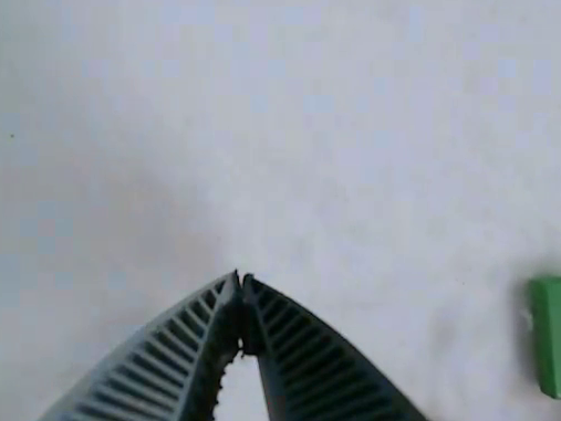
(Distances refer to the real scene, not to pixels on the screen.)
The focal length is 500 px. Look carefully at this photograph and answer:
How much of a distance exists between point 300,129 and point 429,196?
4.5 centimetres

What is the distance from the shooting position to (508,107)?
156 millimetres

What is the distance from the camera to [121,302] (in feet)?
0.502

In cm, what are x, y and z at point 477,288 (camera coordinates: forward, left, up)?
(15.4, -6.0, -2.4)

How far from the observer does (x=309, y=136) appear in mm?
155

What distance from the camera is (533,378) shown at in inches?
6.06

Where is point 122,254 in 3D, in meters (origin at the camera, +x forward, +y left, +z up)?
(0.154, 0.049, -0.014)

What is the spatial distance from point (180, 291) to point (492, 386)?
99mm

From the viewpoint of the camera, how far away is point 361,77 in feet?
0.511

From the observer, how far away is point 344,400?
0.087 meters

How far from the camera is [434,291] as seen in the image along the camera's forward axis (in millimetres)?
154

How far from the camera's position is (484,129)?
0.155 meters

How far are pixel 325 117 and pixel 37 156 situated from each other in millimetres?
91

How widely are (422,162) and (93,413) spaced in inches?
4.51

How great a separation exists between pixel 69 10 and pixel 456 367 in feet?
0.535

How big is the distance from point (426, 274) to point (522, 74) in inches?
2.69

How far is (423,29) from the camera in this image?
0.512 ft

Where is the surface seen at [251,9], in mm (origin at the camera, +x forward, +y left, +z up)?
(156, 9, 63)
